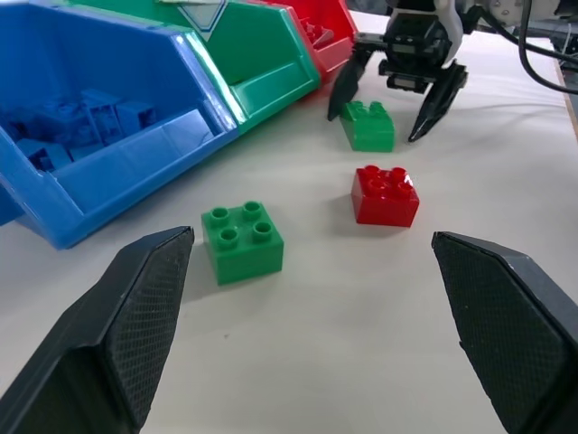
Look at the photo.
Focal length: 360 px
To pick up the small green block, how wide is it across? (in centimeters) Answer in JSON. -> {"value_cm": 3.2}
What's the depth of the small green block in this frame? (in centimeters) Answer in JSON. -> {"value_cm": 15.8}
